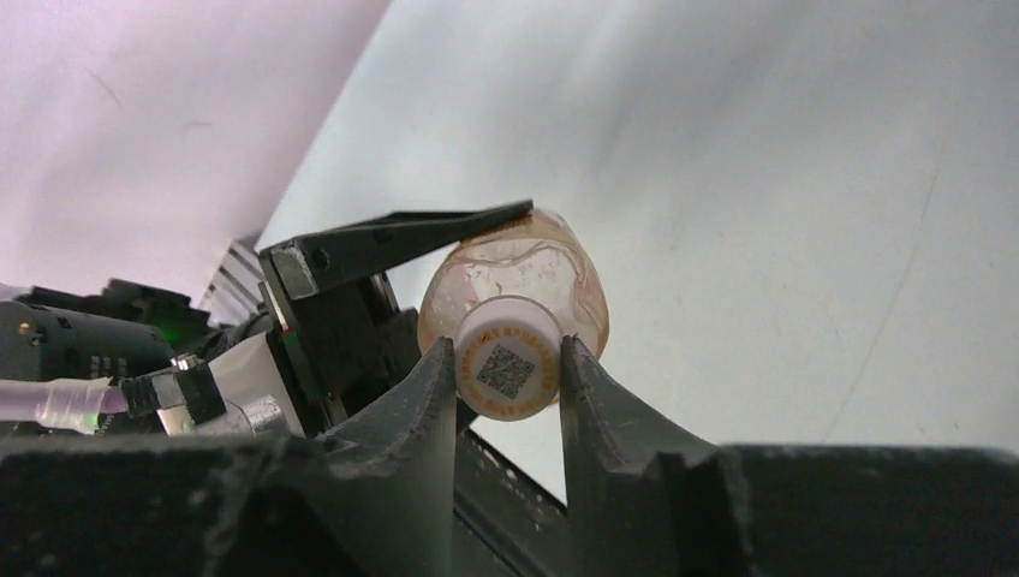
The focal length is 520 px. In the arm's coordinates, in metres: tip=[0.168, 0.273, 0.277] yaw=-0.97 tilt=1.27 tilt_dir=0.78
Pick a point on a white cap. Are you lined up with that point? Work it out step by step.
White cap: pixel (507, 339)
Where the gripper would land, going straight down: (707, 419)
Offset right in the image ≈ 0.007 m, after correcting for the viewing angle (in raw pixels, the point is left of the landing spot)
Offset up in the image ≈ 0.000 m
Image right, in the arm's axes = (cos(yaw), sin(yaw)) = (cos(-0.97), sin(-0.97)) = (0.565, -0.825)
Image up, in the arm's axes = (-sin(yaw), cos(yaw)) = (0.825, 0.565)
Move = offset right × image right + offset up × image up = 0.007 × (0.565, -0.825) + 0.000 × (0.825, 0.565) = (0.004, -0.006) m
New position = tip + move = (0.168, 0.273) + (0.004, -0.006) = (0.172, 0.267) m
Length of the move = √(0.004² + (-0.006)²) = 0.007 m
Lined up (within 0.02 m)? 0.007 < 0.02, so yes
